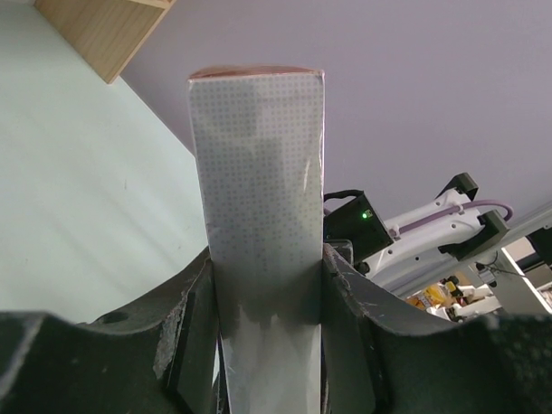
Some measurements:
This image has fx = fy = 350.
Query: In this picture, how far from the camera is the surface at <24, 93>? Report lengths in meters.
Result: 0.545
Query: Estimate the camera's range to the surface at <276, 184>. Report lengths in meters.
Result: 0.118
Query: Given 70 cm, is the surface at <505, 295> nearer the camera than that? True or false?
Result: false
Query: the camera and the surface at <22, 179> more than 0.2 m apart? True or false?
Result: true
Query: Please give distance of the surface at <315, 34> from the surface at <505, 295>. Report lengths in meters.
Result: 0.946
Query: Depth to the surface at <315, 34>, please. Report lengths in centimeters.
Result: 75.4
